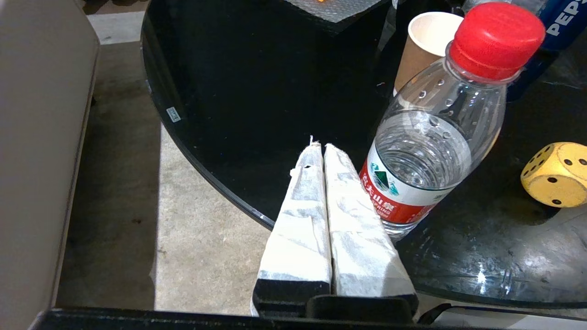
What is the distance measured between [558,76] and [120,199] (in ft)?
3.046

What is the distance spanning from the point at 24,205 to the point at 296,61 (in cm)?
48.4

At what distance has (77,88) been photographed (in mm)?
682

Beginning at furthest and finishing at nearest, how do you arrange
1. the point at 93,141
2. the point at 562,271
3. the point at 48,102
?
the point at 93,141, the point at 48,102, the point at 562,271

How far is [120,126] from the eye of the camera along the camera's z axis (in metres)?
0.896

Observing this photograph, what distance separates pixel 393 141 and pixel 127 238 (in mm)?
734

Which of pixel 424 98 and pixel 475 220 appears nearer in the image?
pixel 424 98

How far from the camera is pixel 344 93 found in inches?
15.56

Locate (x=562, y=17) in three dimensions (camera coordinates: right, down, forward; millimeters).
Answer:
(376, -215, 408)

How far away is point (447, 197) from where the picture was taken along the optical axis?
316mm

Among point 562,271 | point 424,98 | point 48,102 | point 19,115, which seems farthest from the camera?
point 48,102

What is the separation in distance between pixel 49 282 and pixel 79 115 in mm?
367

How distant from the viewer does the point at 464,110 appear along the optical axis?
0.144 meters

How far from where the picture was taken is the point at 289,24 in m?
0.473

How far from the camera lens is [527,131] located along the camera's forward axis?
0.367 metres

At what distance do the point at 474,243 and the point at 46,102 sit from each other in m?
0.732

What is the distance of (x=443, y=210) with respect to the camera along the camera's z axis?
0.307 m

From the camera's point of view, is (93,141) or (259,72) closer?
(259,72)

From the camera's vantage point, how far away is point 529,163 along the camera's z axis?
32.1 centimetres

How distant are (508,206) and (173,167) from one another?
30.05 inches

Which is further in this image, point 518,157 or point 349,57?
point 349,57

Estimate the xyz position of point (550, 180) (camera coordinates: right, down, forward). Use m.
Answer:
(0.254, 0.009, 0.287)

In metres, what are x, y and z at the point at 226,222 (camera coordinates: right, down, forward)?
(-0.166, 0.128, 0.747)
